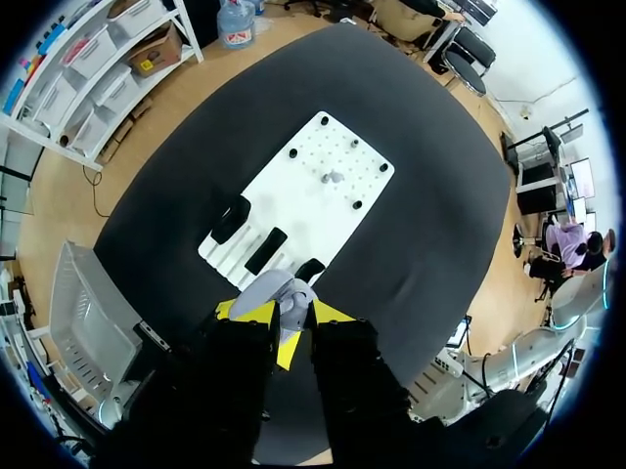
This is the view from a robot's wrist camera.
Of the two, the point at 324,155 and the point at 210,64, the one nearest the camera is the point at 324,155.
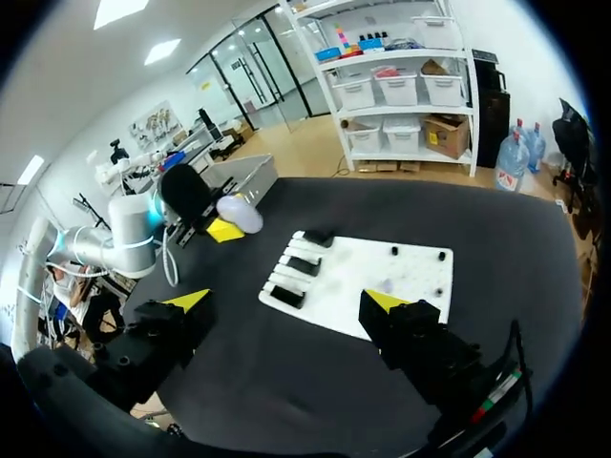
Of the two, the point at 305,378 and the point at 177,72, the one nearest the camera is the point at 305,378.
